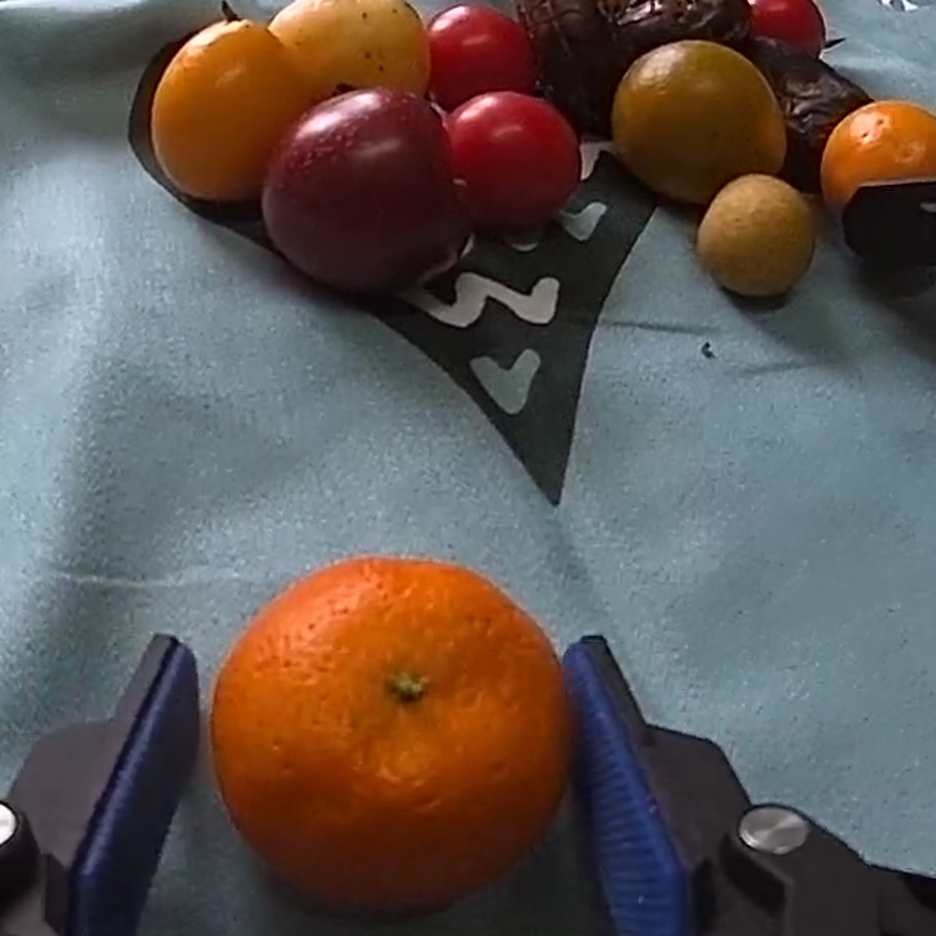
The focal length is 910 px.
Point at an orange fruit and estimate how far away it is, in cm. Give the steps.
Position in the image: (394, 709)
Edge pixels: (210, 723), (571, 747)
Span in the image = sqrt((571 - 210)^2 + (747 - 723)^2) = 362 px
Real span: about 4.1 cm
Distance from the camera = focal length * real span / span in the image = 910 * 4.1 / 362 = 10.3 cm
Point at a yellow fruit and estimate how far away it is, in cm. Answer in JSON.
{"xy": [698, 114], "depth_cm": 18.0}
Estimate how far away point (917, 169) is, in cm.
16.7
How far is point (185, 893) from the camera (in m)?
0.11
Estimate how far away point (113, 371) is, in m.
0.15
